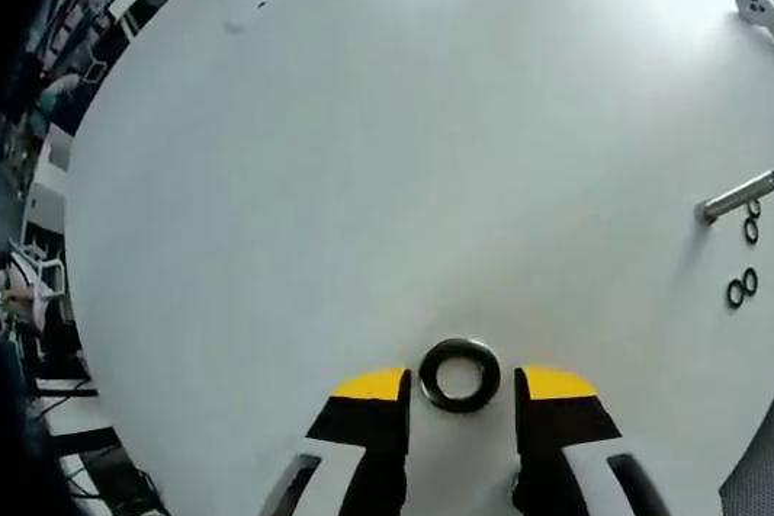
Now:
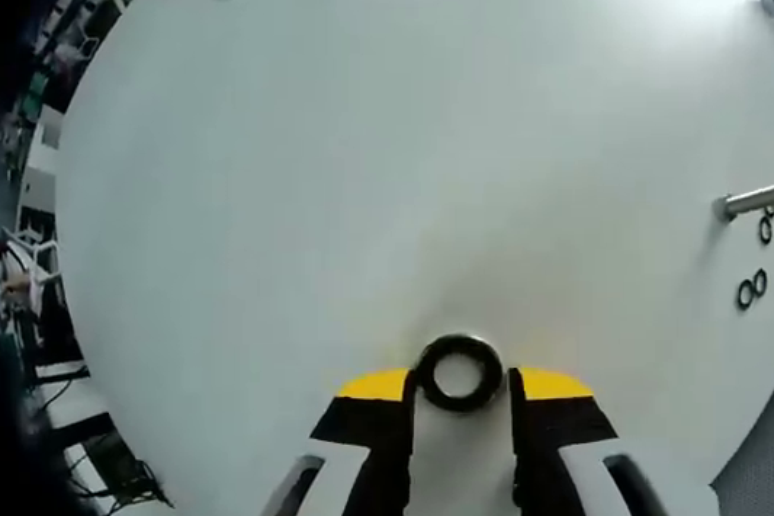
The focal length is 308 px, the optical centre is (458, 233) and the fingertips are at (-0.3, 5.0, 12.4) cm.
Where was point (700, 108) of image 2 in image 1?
[680, 120]
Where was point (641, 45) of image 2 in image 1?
[622, 66]
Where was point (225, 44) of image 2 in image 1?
[239, 76]
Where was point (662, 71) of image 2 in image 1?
[643, 89]
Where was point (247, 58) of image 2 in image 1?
[260, 90]
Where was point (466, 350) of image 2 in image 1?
[467, 354]
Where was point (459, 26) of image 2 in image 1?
[456, 60]
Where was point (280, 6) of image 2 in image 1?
[291, 42]
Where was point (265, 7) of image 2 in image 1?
[275, 43]
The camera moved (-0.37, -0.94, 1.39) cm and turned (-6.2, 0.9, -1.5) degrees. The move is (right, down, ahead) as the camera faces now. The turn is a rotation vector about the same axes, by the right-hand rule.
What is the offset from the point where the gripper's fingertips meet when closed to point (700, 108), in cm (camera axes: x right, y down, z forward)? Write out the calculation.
Match in image 1: (680, 120)
Lens distortion: too large to triangulate
Estimated depth: about 13.3 cm
Right of the camera: about 14.9 cm
Down from the camera: about -7.7 cm
From the fingertips = (right, down, depth) - fingertips = (14.9, -7.7, 13.3) - (-0.3, 5.0, 12.4) = (15.2, -12.7, 0.9) cm
If I closed now, would that point be between the fingertips? no
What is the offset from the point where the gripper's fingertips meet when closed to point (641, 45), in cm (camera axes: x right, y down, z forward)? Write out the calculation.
Match in image 1: (622, 66)
Lens distortion: too large to triangulate
Estimated depth: about 13.7 cm
Right of the camera: about 11.2 cm
Down from the camera: about -11.4 cm
From the fingertips = (right, down, depth) - fingertips = (11.2, -11.4, 13.7) - (-0.3, 5.0, 12.4) = (11.5, -16.4, 1.3) cm
If I closed now, would that point be between the fingertips? no
